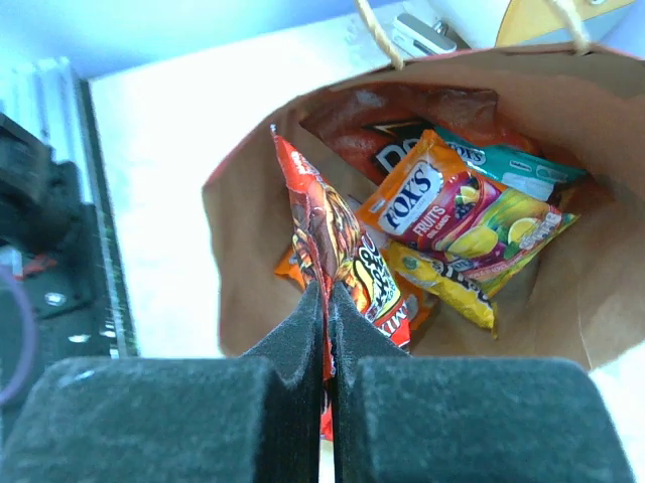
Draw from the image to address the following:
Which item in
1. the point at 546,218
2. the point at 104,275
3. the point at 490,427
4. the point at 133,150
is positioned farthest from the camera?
the point at 133,150

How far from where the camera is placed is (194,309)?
41.7cm

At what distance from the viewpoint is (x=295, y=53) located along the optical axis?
1.931ft

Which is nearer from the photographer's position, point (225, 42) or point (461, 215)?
point (461, 215)

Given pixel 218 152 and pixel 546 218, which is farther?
pixel 218 152

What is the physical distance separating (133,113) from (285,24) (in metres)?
0.268

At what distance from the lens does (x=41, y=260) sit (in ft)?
1.399

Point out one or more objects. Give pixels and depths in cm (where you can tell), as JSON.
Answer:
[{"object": "red-orange snack packet", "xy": [342, 251], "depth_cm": 14.8}, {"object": "teal pack", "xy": [519, 169], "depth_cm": 32.9}, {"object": "yellow pack", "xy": [448, 282], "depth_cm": 36.3}, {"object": "bag", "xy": [242, 251]}]

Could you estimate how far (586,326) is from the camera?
231 millimetres

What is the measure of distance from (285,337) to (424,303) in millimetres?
304

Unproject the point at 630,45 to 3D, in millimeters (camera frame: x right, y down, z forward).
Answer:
(414, -277, 538)

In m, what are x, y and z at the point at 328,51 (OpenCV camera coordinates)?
(-0.002, -0.294, 0.592)

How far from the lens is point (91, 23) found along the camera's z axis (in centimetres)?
53.6

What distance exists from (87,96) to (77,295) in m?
0.306

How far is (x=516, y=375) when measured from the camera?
0.109ft

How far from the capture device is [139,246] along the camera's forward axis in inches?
17.67

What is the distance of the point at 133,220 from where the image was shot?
46.4 cm

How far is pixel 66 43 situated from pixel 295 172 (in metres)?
0.598
